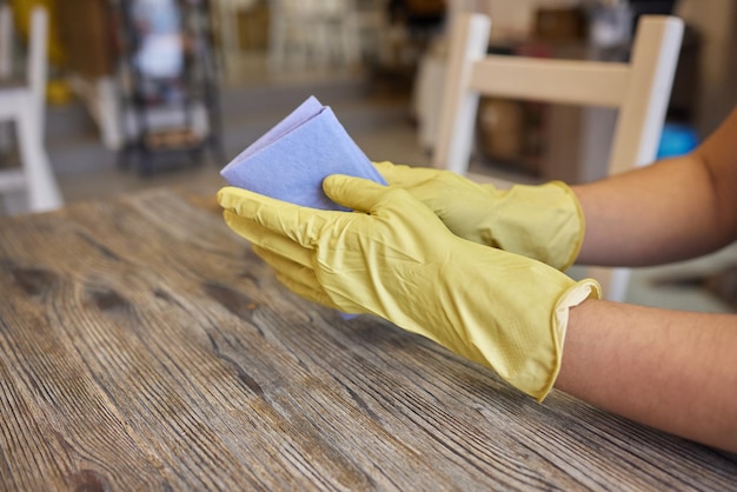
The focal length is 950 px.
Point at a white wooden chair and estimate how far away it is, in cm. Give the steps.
Position in the image: (563, 87)
Edge pixels: (445, 87), (666, 106)
Size in the image = √((666 − 445)² + (106 − 87)²) = 222 px
Actual size ≈ 38.0 cm
Depth = focal length × actual size / size in the image = 950 × 38.0 / 222 = 162.6 cm
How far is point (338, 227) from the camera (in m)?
1.045
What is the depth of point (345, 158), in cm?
110.4
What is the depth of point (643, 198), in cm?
126.9
